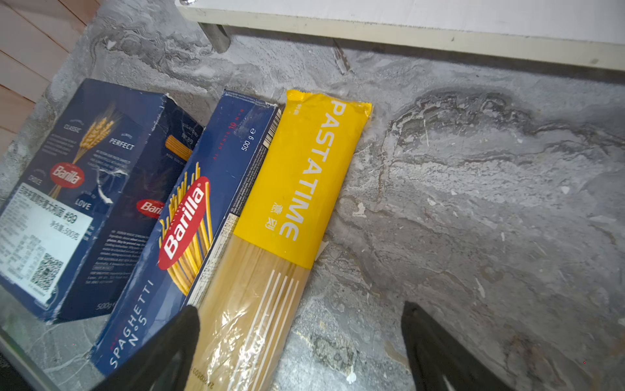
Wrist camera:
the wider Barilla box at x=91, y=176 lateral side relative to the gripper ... left
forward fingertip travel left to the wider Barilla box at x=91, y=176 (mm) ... 117
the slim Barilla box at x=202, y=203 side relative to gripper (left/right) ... left
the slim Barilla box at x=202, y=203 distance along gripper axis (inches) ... 4.4
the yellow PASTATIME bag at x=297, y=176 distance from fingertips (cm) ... 12.0
